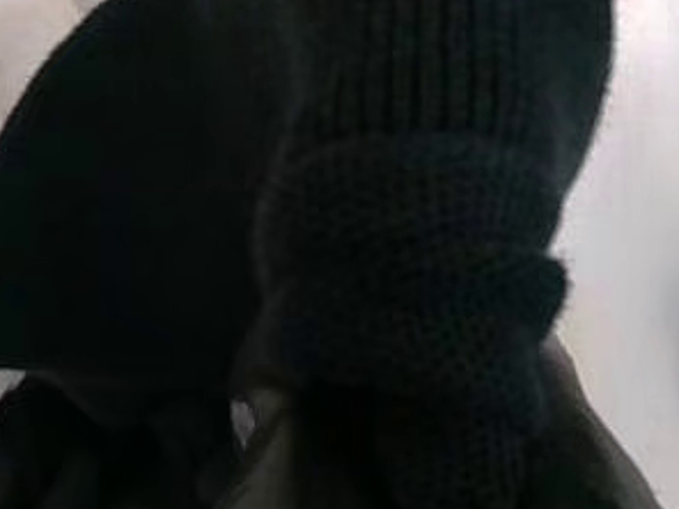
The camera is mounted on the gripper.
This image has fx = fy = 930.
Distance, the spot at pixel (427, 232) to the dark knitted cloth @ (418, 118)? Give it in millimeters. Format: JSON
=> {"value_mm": 8}
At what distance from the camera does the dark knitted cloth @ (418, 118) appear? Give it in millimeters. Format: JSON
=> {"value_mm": 63}
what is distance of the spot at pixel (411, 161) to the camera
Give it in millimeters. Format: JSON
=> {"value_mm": 63}
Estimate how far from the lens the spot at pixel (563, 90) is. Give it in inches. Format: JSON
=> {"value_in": 2.7}
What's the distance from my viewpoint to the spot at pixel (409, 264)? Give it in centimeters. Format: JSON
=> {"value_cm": 6.3}
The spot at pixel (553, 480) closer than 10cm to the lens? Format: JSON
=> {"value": true}
